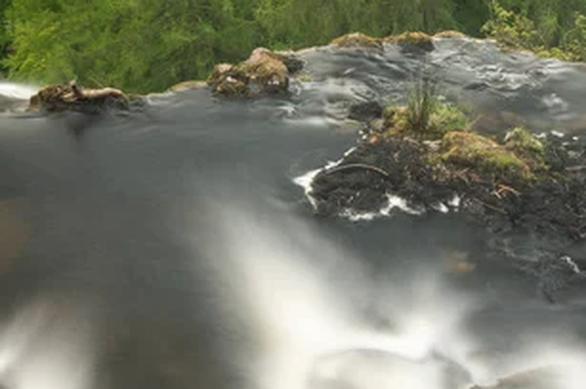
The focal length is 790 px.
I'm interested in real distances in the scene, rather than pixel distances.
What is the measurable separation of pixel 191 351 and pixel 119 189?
4.23 meters

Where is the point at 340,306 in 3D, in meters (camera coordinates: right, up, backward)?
(0.62, -1.45, -10.17)

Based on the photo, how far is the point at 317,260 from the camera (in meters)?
11.0

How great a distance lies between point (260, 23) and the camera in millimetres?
25035

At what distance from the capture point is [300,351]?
9.35m

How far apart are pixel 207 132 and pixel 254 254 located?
148 inches

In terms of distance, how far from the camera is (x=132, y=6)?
80.8 feet

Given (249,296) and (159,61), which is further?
(159,61)

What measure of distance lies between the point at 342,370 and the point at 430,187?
3.94 metres

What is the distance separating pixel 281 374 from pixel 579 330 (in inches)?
143

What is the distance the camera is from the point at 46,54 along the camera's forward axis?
27.6m

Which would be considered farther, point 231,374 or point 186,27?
point 186,27

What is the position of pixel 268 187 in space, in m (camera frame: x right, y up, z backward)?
(-0.39, 0.10, -12.57)

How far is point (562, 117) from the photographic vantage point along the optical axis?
14.0 metres

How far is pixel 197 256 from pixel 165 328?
1.70 m

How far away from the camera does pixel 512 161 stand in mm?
11994

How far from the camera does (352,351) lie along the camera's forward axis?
935 cm

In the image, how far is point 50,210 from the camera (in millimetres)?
11947

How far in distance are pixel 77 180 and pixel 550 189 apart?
7424mm

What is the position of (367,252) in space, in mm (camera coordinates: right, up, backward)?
(1050, -822, -11032)

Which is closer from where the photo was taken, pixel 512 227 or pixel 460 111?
pixel 512 227

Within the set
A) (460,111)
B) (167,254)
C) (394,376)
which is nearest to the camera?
(394,376)

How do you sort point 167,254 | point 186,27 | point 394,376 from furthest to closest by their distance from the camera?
point 186,27, point 167,254, point 394,376
